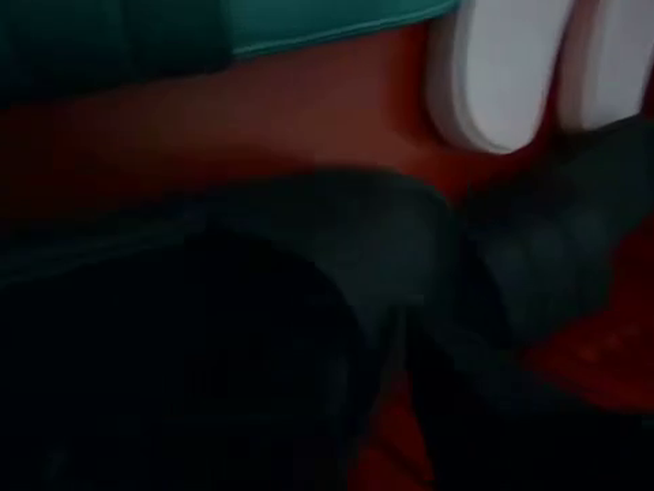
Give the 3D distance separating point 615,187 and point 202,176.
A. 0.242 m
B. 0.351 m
A
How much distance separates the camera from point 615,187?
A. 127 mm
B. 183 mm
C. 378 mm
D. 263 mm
D
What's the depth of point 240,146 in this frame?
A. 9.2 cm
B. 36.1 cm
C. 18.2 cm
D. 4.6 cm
C
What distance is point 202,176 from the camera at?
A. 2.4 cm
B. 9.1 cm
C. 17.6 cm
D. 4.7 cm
C
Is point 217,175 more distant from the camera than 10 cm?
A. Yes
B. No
A
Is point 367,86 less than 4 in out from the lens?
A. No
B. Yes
A
